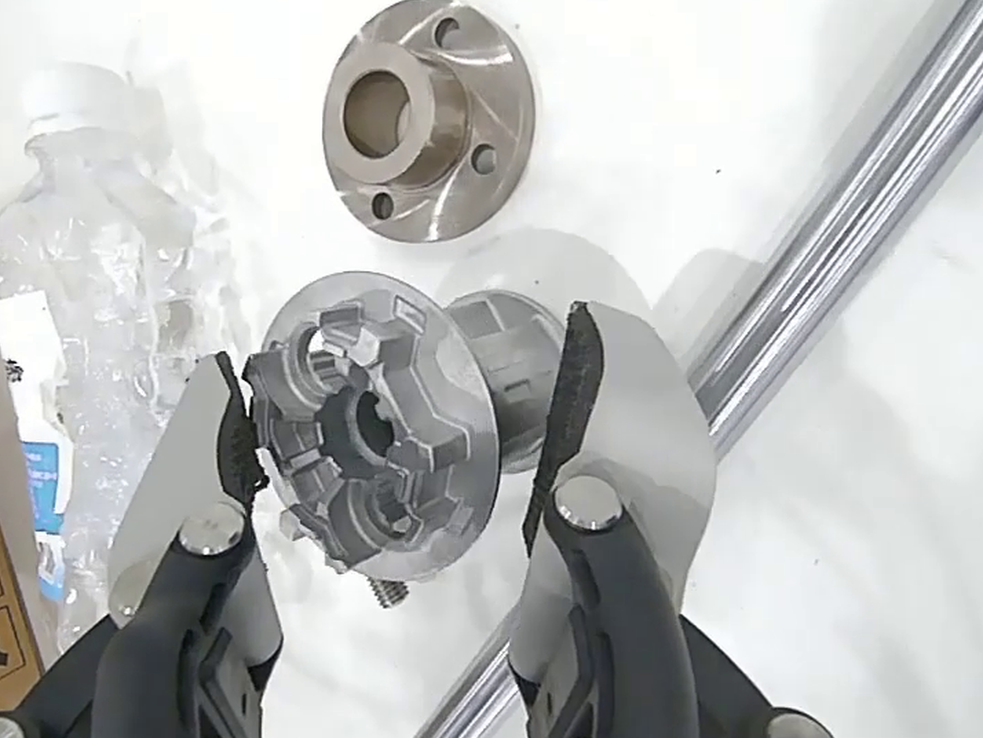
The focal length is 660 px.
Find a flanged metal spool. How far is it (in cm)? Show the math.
Location: (430, 112)
Opposite edges: (404, 240), (452, 0)
Size in pixels = √((452 - 404)² + (240 - 0)²) = 245 px
True size ≈ 5.4 cm
Distance from the camera = focal length × true size / size in pixels = 660 × 5.4 / 245 = 14.5 cm
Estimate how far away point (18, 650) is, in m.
0.315
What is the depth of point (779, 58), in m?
0.120
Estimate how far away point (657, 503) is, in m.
0.083
